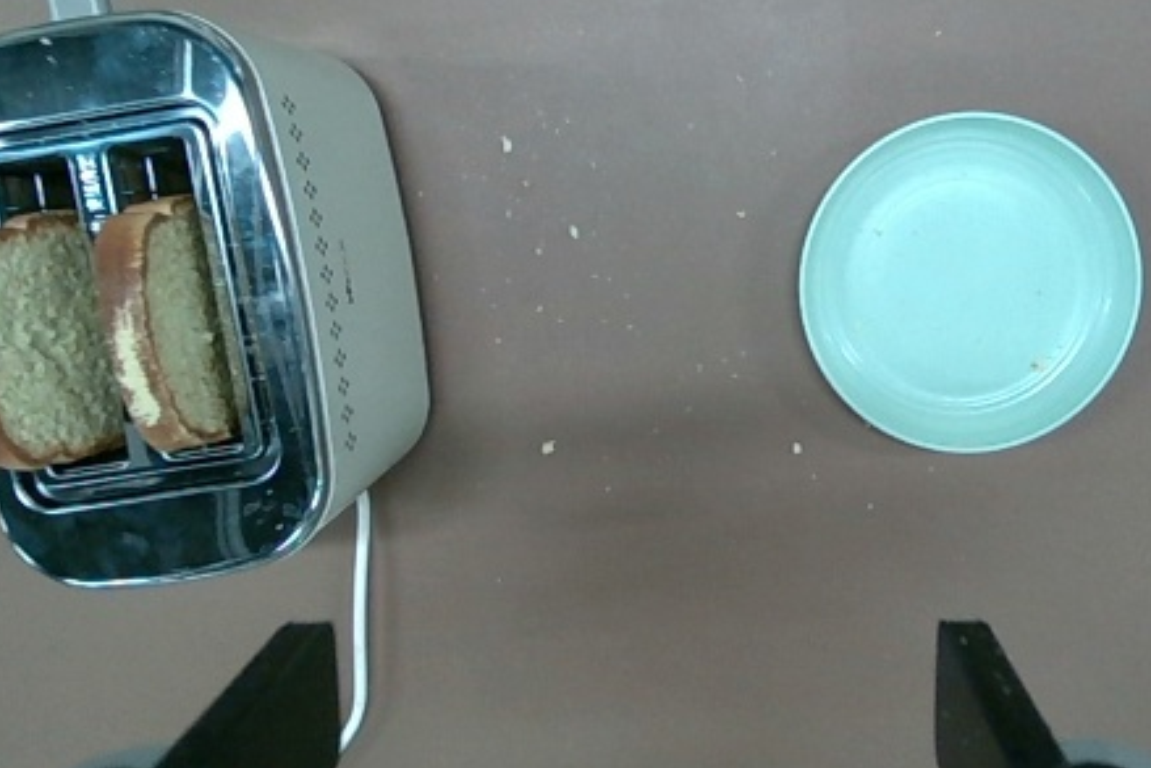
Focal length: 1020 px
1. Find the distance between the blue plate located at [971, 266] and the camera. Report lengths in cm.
60 centimeters
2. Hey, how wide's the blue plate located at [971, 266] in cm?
20 centimeters
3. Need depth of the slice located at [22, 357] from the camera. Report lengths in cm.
41 centimeters
